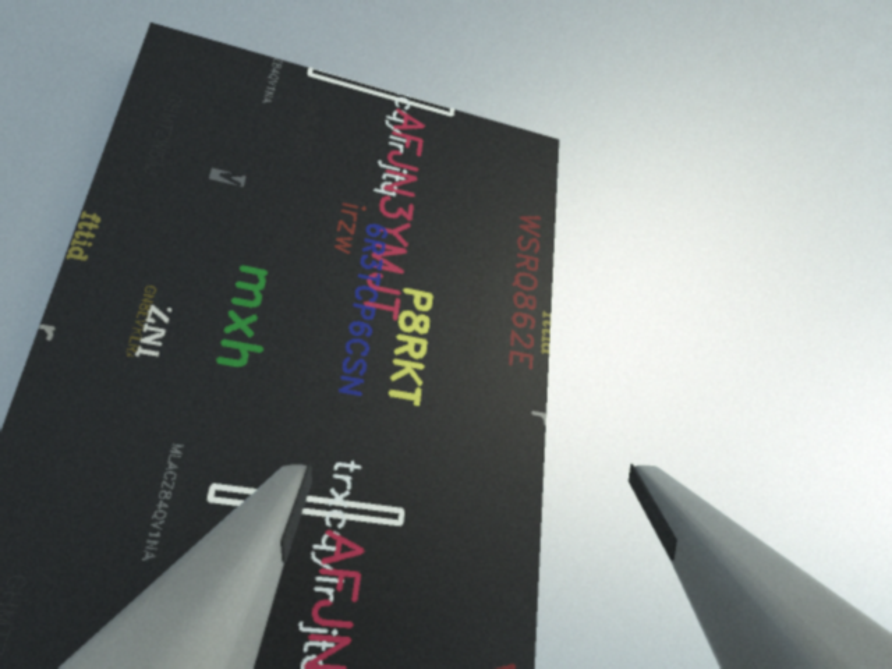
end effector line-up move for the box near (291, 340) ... Left 5.9 cm / up 0.7 cm
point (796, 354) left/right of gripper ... Right
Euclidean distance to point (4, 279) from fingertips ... 18.6 cm
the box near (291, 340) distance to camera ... 21.6 cm
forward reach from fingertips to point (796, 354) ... 15.5 cm
